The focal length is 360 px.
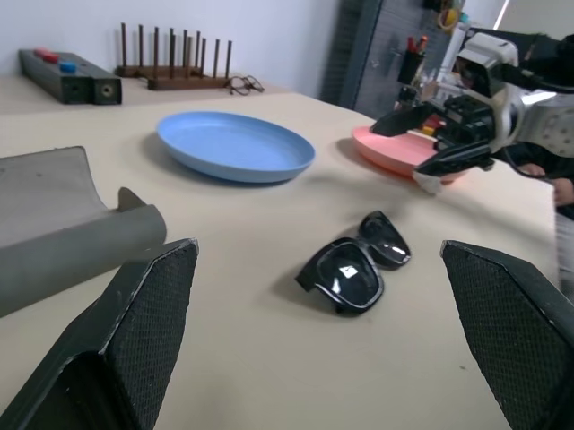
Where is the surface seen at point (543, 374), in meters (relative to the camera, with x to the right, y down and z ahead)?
(0.045, 0.028, 0.062)

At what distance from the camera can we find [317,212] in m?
0.340

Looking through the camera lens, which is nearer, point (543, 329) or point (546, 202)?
point (543, 329)

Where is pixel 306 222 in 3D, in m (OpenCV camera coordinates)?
(0.016, 0.004, 0.320)

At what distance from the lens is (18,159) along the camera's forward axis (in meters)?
0.254

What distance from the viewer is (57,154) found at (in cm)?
26.3

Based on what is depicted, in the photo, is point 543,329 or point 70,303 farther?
point 70,303

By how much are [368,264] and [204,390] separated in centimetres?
13.8

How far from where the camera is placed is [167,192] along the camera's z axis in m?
0.315

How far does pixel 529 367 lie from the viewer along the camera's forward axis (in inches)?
2.59

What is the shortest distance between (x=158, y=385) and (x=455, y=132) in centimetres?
35.8

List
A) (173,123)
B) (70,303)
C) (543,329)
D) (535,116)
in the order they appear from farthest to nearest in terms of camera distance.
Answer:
(173,123) > (535,116) > (70,303) > (543,329)

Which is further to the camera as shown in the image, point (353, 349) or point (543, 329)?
point (353, 349)

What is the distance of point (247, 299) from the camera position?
218mm

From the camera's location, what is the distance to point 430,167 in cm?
32.4

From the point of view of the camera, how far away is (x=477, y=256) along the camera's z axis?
0.081 meters

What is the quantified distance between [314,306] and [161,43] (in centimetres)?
72.4

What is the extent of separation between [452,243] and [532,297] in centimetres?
2.9

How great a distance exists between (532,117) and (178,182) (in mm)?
345

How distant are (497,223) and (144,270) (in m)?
0.433

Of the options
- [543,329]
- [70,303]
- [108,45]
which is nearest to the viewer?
[543,329]

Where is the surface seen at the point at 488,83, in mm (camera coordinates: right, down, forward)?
(172, -116, 302)

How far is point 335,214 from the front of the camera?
0.346 m
